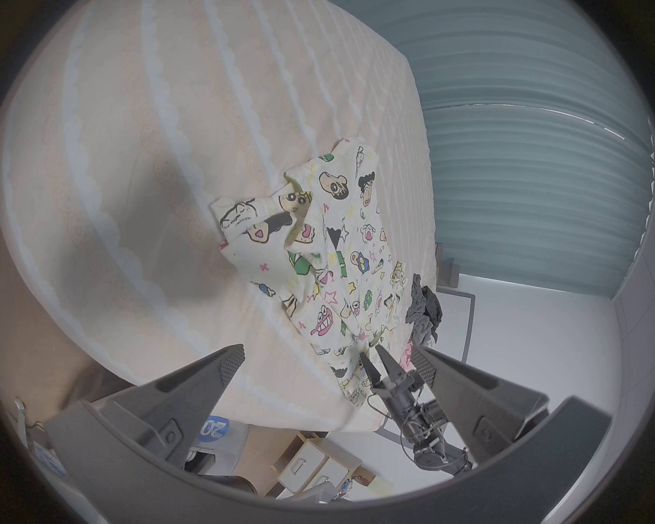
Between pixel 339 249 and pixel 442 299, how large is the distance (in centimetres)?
180.2

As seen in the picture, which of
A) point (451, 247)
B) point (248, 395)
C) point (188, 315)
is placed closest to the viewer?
point (188, 315)

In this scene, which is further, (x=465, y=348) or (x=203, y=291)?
(x=465, y=348)

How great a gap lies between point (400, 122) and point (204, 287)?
691 mm

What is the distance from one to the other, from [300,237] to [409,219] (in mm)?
586

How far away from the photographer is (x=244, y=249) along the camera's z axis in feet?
0.454

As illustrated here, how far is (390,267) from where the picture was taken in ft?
1.526

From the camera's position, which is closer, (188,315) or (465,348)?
(188,315)

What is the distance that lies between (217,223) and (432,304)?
115.3 cm

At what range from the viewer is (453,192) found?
125.2cm

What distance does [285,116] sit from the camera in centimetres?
16.8

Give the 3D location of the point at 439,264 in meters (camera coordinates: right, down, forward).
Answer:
(1.208, 0.027, 1.699)

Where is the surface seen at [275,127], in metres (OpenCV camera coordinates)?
(-0.057, -0.148, 0.162)

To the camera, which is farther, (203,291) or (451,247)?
(451,247)

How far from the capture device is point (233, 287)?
0.154m

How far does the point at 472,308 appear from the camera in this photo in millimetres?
1383

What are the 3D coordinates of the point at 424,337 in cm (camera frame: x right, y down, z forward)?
(58.0, 45.0, 92.8)

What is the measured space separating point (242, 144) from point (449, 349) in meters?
1.783

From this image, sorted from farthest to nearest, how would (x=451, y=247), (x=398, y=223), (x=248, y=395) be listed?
(x=451, y=247) > (x=398, y=223) > (x=248, y=395)

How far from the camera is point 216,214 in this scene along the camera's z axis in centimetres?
12.8

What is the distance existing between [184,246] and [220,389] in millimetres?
109

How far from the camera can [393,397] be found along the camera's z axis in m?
0.265

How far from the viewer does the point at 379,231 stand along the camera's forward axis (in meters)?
0.383
